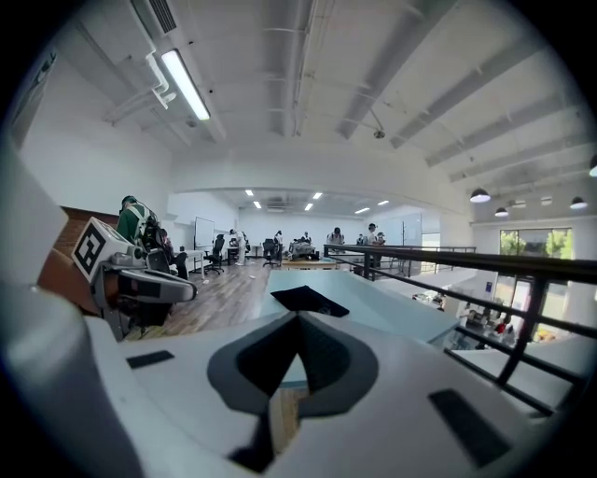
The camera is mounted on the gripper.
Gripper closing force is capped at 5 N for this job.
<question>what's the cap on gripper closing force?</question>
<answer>The gripper closing force is capped at 5 N.</answer>
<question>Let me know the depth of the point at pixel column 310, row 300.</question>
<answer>0.69 meters</answer>
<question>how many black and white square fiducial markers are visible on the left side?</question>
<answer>There is one marker visible.</answer>
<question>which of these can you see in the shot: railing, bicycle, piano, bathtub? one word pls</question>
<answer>Railing</answer>
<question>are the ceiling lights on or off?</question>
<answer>on</answer>
